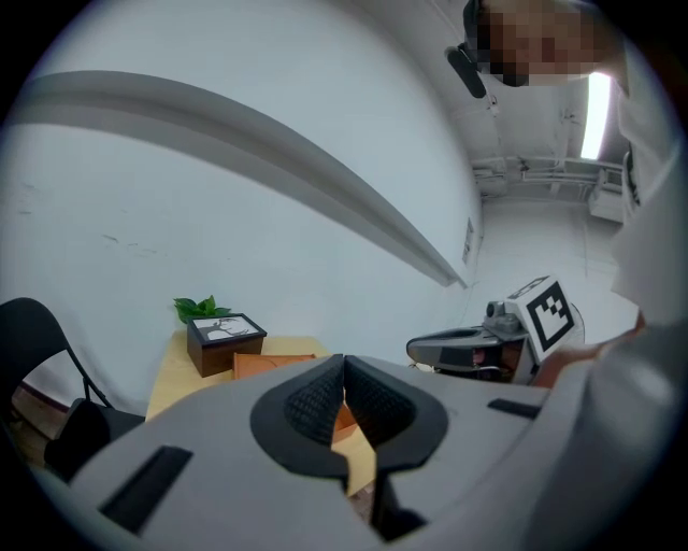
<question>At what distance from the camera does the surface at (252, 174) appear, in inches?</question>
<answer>19.7 inches</answer>
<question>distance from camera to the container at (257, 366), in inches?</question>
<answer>14.4 inches</answer>
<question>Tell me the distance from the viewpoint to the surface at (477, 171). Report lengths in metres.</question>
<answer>1.802 metres</answer>
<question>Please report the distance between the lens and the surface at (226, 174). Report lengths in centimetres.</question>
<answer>44.9 centimetres</answer>
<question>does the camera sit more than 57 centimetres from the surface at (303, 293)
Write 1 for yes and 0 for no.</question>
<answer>1</answer>
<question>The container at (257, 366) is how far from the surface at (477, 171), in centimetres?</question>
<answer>323.6 centimetres</answer>
